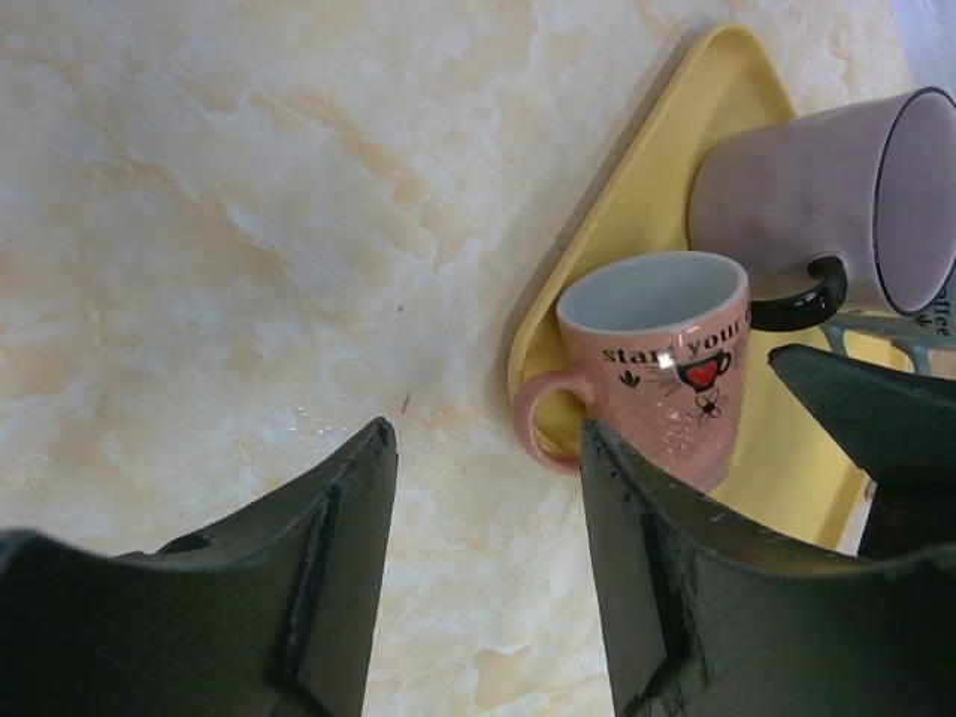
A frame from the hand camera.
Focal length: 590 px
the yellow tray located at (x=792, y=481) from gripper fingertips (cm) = 29.7
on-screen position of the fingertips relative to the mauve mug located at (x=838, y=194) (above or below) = below
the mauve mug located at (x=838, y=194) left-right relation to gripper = right
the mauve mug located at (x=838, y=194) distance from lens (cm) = 21.2
